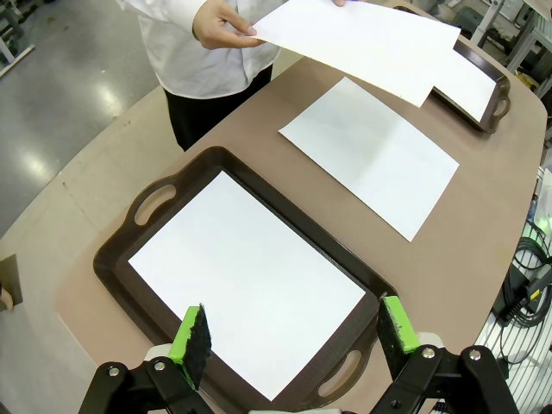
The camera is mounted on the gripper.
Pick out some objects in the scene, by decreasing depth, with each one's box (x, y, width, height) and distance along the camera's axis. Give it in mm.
1. coiled black cable: [499, 221, 53, 144], 637 mm
2. brown tray: [394, 6, 117, 128], 609 mm
3. brown tray: [93, 147, 303, 266], 380 mm

